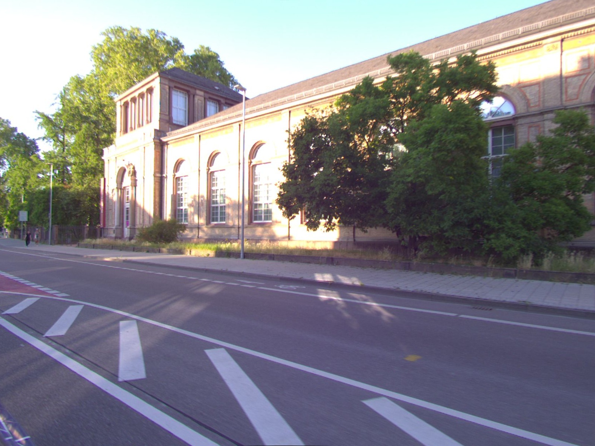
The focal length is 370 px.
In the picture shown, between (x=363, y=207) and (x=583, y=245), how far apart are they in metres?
8.79

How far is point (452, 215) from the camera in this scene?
1264 cm

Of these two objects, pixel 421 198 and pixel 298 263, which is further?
pixel 298 263

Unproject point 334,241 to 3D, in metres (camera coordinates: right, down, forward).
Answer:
(2.20, 1.09, 22.33)

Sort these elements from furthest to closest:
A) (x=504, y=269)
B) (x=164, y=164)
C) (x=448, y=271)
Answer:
1. (x=164, y=164)
2. (x=448, y=271)
3. (x=504, y=269)

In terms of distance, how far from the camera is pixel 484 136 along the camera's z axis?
10.3m

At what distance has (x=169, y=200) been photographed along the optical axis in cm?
3359

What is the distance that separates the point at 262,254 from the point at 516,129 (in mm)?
12845

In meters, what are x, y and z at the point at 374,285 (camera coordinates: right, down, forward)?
(2.18, 1.73, 10.61)

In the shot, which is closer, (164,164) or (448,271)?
(448,271)

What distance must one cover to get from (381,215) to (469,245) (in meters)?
3.33

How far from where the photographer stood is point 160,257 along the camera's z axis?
2129cm

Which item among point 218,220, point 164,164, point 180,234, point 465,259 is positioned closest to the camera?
point 465,259

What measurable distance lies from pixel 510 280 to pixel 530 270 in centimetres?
89

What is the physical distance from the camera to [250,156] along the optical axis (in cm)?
2743

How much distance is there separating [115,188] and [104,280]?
30.2 meters

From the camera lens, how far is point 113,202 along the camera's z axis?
39.9 m

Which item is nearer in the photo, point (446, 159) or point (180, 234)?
point (446, 159)

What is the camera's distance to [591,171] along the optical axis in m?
11.9

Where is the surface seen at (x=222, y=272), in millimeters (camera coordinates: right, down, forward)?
(-2894, 1880, 14221)

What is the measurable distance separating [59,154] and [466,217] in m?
58.9

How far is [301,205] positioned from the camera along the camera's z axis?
16643mm

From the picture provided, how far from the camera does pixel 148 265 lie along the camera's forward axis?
696 inches
